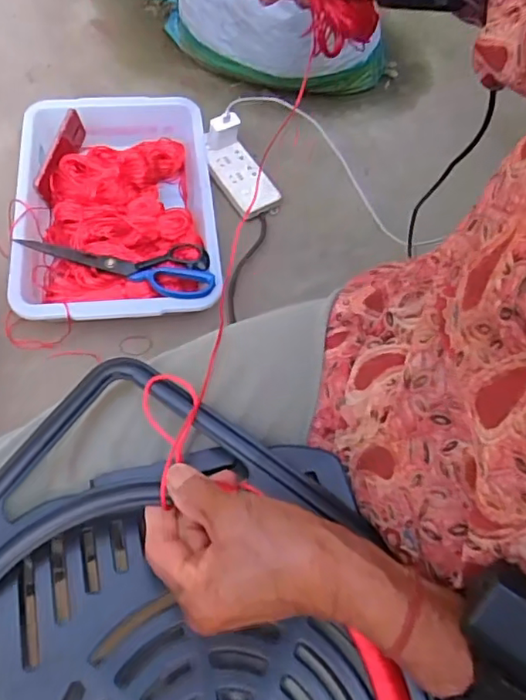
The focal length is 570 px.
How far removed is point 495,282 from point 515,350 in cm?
3.3

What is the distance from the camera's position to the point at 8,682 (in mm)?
343

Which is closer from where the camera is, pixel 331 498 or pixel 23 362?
pixel 331 498

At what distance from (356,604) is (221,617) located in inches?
2.66

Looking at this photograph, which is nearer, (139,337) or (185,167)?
(139,337)

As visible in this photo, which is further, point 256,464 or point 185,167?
point 185,167

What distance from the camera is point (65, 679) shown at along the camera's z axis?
34.9 centimetres

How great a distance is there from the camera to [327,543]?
1.037 feet

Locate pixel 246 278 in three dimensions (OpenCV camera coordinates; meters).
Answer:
(-0.031, -0.124, 0.942)

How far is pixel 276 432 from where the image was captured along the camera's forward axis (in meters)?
0.419

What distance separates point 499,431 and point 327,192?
0.787m

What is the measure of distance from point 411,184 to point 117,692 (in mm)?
943

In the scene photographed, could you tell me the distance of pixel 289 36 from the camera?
0.952m

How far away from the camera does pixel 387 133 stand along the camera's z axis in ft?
3.661

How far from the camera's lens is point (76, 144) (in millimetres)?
982

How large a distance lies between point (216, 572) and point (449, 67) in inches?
56.80

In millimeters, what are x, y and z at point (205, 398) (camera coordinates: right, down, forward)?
(-42, 31, 408)

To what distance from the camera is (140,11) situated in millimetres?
1198

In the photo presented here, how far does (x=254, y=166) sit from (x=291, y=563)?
81.5 cm

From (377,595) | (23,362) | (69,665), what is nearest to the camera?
(377,595)

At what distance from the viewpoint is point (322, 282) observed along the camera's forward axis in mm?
981

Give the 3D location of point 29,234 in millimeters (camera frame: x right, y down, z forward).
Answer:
(-353, -176, 819)

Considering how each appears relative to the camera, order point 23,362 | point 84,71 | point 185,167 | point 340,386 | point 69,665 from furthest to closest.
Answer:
point 84,71 > point 185,167 > point 23,362 > point 340,386 > point 69,665
